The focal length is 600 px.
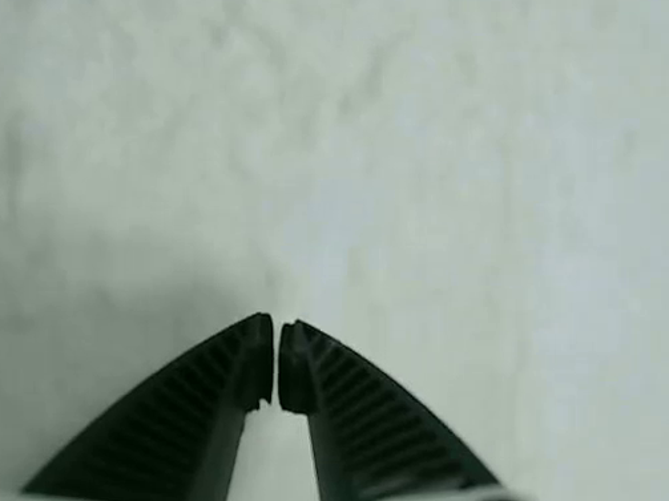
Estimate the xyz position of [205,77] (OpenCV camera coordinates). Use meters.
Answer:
(-0.031, -0.042, 0.145)

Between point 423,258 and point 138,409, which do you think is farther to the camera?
point 423,258

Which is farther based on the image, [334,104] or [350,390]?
[334,104]

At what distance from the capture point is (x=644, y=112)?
0.167 metres

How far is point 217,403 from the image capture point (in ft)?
0.333

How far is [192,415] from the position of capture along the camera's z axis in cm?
9.8

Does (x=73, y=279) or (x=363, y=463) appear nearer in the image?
(x=363, y=463)

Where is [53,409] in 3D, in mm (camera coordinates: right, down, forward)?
(-63, 36, 133)

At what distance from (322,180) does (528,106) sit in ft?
0.194

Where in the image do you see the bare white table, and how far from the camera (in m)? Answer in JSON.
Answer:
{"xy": [404, 126], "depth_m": 0.151}

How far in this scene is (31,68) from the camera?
13.7 centimetres

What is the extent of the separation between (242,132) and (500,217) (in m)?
0.069

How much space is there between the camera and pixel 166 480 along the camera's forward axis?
0.085 metres

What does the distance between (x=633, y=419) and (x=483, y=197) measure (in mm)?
76

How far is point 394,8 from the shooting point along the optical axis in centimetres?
15.6

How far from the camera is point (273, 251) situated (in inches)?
5.60

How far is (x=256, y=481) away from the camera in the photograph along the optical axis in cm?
13.6

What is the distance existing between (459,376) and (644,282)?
0.058 m
